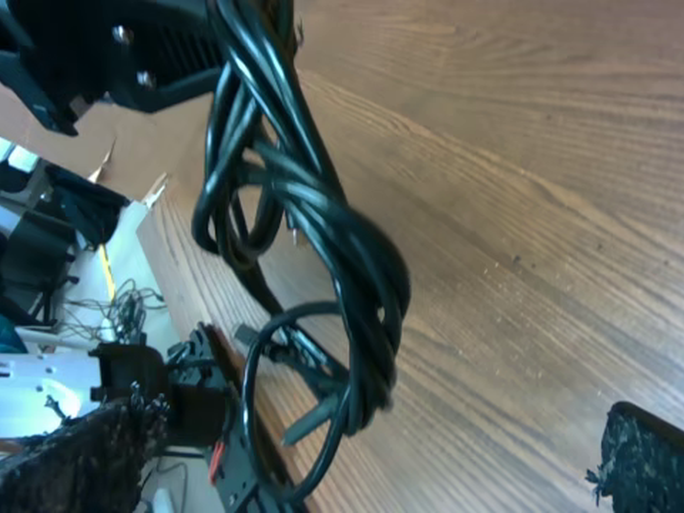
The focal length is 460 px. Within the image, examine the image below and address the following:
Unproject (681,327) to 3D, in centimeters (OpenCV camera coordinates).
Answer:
(22.1, 4.6, 28.1)

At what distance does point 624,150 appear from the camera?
0.347m

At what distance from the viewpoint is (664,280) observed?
29.7 cm

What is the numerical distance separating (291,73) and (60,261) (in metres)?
3.832

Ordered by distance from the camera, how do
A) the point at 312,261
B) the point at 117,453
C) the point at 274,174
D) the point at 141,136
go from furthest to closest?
1. the point at 141,136
2. the point at 312,261
3. the point at 274,174
4. the point at 117,453

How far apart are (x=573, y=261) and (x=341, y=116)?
0.380 m

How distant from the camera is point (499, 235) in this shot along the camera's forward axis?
39.6 cm

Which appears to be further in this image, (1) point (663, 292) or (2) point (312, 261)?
(2) point (312, 261)

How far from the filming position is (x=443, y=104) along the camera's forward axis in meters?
0.499

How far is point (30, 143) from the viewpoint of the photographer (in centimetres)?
79.0

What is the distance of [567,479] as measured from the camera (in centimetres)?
29.5

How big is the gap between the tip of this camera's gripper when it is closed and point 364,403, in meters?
0.031

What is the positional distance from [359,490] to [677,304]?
0.951 feet

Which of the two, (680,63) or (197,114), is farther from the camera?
(197,114)

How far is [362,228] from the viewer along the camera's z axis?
100mm

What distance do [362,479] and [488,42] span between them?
45.9cm

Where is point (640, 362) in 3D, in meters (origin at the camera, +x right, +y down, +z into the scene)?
(0.199, 0.071, 0.290)

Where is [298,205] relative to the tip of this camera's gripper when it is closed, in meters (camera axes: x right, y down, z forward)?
(-0.017, -0.046, 0.010)

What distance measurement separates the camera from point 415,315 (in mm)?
426

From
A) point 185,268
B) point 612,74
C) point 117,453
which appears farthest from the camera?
point 185,268

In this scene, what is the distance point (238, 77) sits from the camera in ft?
0.362

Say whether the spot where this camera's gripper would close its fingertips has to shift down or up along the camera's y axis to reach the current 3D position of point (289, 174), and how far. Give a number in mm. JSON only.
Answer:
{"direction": "up", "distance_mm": 53}

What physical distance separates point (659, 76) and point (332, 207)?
1.256ft

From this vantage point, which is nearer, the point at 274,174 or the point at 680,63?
the point at 274,174

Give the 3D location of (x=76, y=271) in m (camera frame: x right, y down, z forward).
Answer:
(-1.823, 0.103, 3.340)

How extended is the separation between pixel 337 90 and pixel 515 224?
1.203ft

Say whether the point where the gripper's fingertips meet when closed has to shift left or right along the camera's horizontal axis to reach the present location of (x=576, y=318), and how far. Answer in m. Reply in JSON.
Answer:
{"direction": "right", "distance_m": 0.165}
